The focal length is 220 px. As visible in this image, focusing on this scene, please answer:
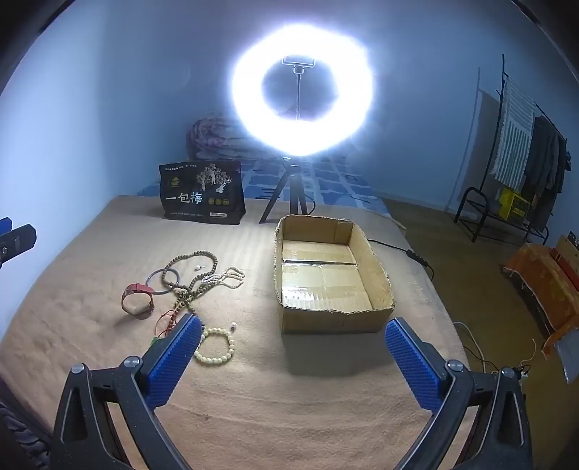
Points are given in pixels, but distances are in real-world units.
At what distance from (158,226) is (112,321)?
0.308m

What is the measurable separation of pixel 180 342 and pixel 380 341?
308mm

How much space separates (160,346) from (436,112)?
2107 millimetres

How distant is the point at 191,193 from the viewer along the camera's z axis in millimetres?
531

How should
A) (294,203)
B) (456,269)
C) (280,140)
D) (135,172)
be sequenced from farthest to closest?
(456,269), (135,172), (294,203), (280,140)

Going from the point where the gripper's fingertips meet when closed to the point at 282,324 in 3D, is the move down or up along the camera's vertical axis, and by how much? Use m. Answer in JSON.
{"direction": "down", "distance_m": 0.064}

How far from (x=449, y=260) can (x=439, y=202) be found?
93.9 centimetres

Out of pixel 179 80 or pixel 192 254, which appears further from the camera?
pixel 179 80

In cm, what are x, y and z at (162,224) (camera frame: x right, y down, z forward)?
(-34.7, -7.1, 52.4)

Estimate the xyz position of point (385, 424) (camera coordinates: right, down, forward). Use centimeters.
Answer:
(11.8, 21.9, 19.9)

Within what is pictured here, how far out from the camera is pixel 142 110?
625 mm

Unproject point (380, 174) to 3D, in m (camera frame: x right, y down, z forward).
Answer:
(0.745, -0.648, 1.689)

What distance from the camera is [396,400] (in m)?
0.226

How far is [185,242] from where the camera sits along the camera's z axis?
0.471 metres

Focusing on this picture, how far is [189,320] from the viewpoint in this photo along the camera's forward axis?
98 millimetres

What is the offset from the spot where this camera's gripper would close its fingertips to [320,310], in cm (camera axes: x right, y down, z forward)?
(3.5, 3.7, 13.8)

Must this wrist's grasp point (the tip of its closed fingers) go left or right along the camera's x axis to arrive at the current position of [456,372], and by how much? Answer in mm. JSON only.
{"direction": "right", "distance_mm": 60}

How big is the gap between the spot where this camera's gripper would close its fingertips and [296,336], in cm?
20.0

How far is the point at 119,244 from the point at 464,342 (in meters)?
1.203

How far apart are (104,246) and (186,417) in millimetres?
470

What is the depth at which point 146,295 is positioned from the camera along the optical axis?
333 mm

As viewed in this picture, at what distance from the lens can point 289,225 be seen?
488mm

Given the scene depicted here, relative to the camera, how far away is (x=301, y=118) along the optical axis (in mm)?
404

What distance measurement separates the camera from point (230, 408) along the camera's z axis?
8.32 inches

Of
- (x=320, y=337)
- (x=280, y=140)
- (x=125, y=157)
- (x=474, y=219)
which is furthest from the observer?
(x=474, y=219)

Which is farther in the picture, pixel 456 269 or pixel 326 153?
pixel 326 153

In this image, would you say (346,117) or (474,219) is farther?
(474,219)
